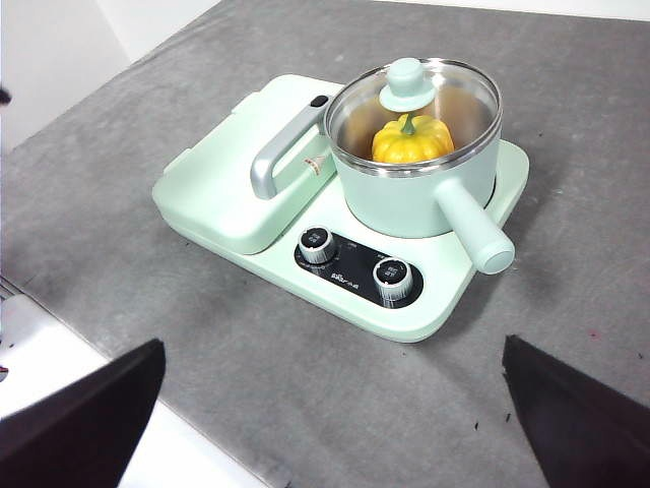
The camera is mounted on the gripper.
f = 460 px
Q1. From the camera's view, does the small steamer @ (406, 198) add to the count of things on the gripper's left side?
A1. no

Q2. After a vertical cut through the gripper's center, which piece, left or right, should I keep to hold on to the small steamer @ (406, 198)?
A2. right

